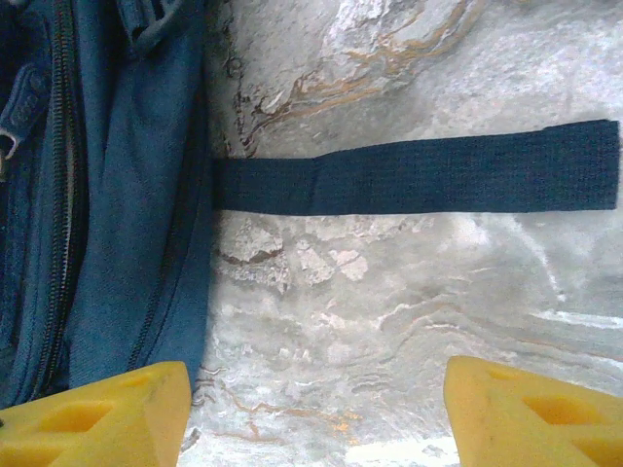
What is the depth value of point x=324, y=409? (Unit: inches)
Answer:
6.5 inches
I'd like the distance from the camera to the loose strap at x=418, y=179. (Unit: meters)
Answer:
0.133 meters
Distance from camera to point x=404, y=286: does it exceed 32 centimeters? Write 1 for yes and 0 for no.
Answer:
0
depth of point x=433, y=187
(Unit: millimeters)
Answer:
131 millimeters
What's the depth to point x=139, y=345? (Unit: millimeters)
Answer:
152 millimeters
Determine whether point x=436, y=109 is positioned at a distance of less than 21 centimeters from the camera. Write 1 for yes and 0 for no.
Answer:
1
